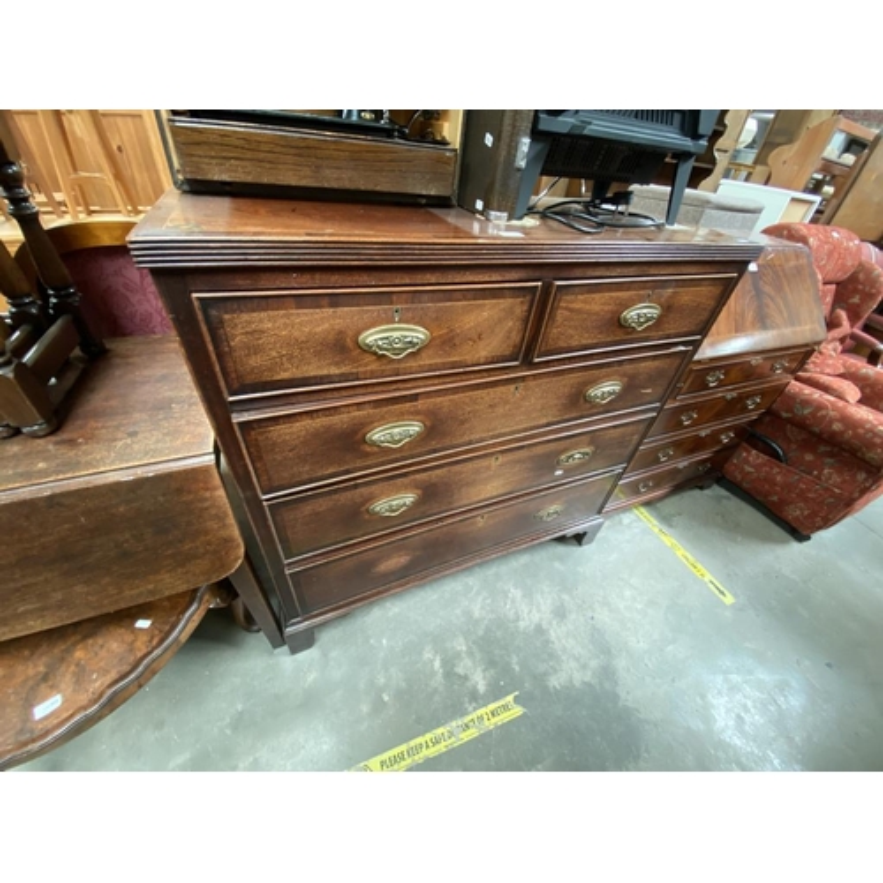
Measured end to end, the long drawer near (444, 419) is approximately 87.1 centimeters.
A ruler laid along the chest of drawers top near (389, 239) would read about 95.5 centimeters.
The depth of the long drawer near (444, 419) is 92.2 centimeters.
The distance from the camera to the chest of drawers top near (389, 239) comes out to 67.5 centimeters.
